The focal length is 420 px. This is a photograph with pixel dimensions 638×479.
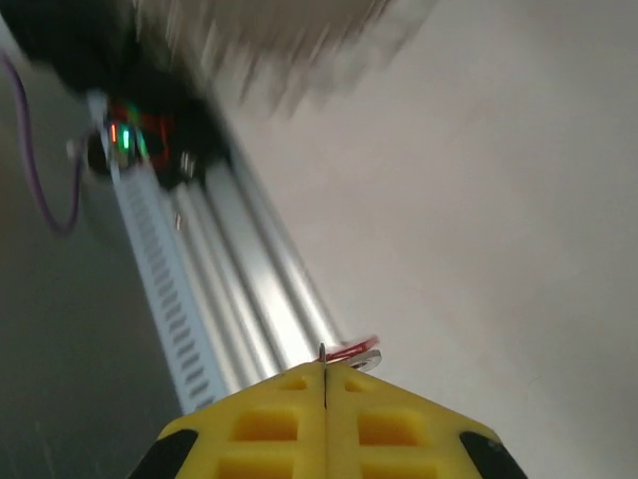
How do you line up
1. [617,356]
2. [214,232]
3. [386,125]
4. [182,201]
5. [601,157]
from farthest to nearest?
[182,201]
[214,232]
[386,125]
[601,157]
[617,356]

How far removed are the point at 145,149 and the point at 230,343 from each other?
7.70 inches

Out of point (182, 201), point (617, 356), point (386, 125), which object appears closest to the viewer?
point (617, 356)

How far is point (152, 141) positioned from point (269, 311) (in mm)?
192

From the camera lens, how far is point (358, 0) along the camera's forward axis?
34.4 centimetres

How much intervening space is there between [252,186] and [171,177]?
80 mm

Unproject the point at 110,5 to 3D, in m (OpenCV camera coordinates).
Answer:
(-0.142, -0.160, 0.282)

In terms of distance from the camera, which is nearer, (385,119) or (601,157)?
(601,157)

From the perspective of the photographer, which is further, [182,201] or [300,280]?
[182,201]

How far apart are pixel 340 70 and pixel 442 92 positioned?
0.087 meters

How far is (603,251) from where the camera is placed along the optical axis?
9.25 inches

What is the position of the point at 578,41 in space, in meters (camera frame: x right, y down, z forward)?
(0.173, -0.132, 0.273)

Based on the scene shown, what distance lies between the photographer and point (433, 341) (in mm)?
256

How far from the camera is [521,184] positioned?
26.1 cm

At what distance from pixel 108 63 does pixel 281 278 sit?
198mm

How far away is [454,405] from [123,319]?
266mm

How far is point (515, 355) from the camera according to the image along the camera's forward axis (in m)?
0.237

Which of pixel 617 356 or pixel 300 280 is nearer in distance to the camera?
pixel 617 356

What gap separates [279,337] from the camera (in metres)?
0.293

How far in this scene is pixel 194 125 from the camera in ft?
1.220

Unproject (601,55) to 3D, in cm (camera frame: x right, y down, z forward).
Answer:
(18.3, -11.9, 26.5)

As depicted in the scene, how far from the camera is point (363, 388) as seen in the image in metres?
0.079

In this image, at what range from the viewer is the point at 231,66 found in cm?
38.4
